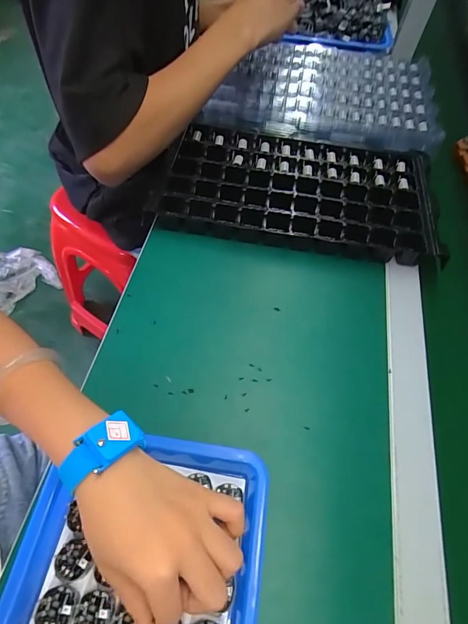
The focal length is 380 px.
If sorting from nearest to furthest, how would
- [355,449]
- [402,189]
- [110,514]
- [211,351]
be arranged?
[110,514] → [355,449] → [211,351] → [402,189]

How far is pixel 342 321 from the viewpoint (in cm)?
42.9

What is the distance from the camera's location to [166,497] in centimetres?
25.0

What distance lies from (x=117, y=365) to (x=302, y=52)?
62.8 centimetres

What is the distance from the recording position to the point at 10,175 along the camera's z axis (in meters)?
1.46

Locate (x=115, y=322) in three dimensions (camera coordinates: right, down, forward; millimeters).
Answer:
(-126, 11, 406)

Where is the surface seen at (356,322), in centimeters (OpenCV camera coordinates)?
(13.7, 1.1, 42.9)

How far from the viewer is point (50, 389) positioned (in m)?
0.29

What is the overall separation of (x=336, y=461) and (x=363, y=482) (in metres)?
0.03

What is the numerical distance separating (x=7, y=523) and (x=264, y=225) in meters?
0.40

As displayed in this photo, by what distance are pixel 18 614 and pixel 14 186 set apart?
1533 mm

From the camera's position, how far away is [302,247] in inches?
18.41

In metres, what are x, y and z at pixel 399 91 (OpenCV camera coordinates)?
(0.259, -0.344, 0.598)

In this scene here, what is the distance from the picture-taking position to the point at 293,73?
625 mm

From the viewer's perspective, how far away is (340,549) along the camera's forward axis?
317mm

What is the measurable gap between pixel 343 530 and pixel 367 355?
0.17 m

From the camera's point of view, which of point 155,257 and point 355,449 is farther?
point 155,257

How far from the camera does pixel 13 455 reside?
40.2 cm

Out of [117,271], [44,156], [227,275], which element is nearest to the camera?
[227,275]

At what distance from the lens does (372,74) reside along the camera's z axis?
2.055 ft

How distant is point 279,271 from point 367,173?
202 millimetres

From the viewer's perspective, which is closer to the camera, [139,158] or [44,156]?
[139,158]
